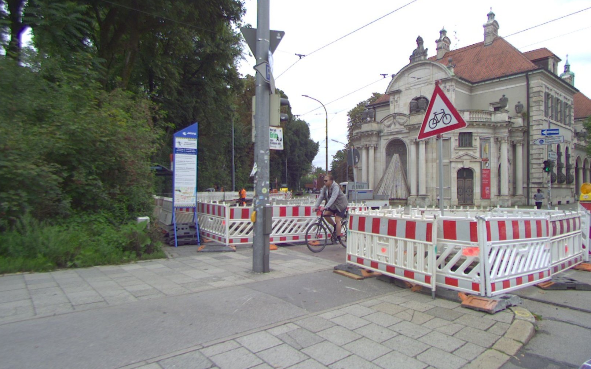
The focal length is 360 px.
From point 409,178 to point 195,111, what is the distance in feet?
71.9

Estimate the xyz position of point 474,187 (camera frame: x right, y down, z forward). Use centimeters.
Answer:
(1565, 28, 3131)

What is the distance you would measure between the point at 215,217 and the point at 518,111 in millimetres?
35350

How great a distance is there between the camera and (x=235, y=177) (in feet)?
176

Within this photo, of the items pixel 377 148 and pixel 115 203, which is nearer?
pixel 115 203

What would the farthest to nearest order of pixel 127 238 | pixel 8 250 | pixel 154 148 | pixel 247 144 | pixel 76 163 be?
pixel 247 144, pixel 154 148, pixel 76 163, pixel 127 238, pixel 8 250

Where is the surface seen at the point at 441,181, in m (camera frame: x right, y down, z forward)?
(13.26, -0.21, 32.63)

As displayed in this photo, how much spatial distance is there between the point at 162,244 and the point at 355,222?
16.5ft

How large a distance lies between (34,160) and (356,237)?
6513mm

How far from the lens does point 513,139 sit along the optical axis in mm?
34159

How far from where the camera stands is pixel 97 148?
9.62 m

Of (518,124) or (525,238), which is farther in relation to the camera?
(518,124)

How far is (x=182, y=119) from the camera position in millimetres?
37963

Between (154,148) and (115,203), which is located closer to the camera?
(115,203)

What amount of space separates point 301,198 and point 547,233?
1144cm

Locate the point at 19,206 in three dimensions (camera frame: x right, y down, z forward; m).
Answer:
(-4.90, 0.38, 6.58)

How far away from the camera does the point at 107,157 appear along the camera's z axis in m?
8.90

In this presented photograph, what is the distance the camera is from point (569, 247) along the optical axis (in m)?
6.39

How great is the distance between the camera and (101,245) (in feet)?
23.6

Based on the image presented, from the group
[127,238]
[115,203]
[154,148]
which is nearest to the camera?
[127,238]

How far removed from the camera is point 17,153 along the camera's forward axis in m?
7.15

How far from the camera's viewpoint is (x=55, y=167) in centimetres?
837

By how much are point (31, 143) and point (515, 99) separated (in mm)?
38656
